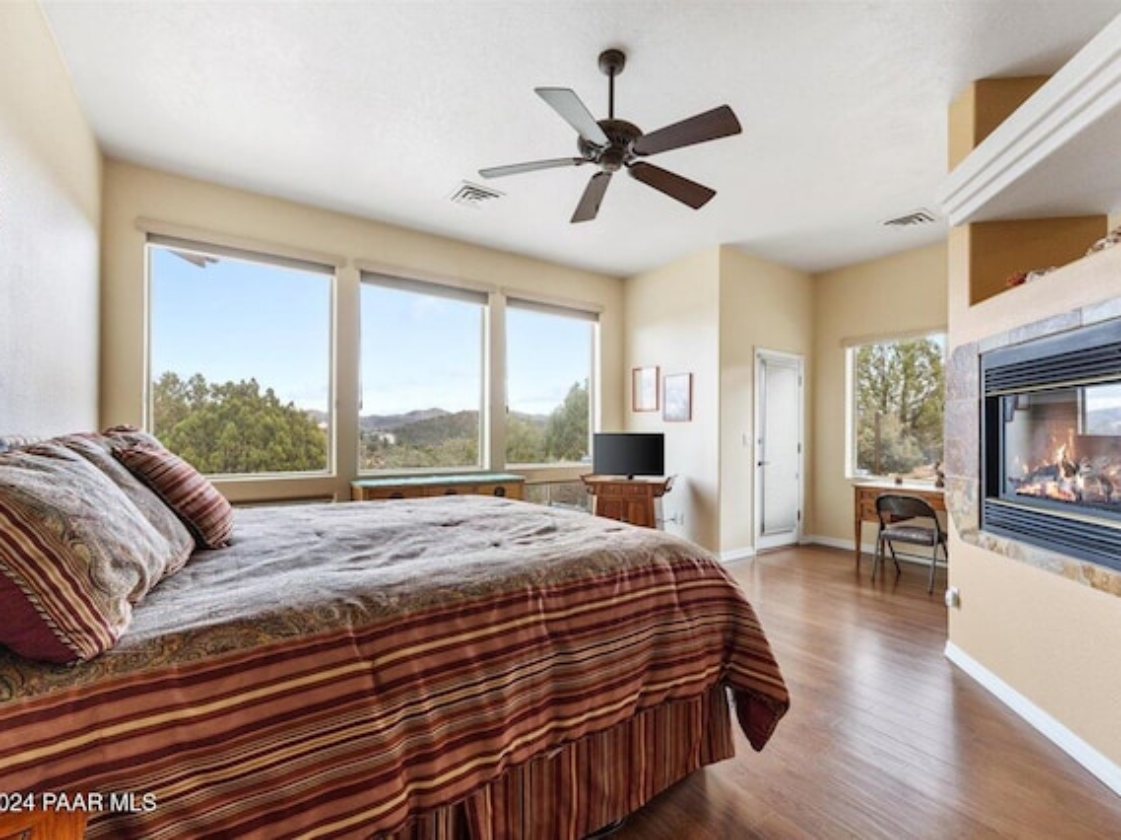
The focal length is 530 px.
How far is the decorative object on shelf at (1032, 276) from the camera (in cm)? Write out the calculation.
Endpoints: (1006, 283), (1058, 266)
Physical span ≈ 24.8 cm
Span in the image = sqrt((1058 - 1006)^2 + (283 - 266)^2) = 55 px
Distance from the camera = focal length * physical span / span in the image = 530 * 24.8 / 55 = 239.0 cm
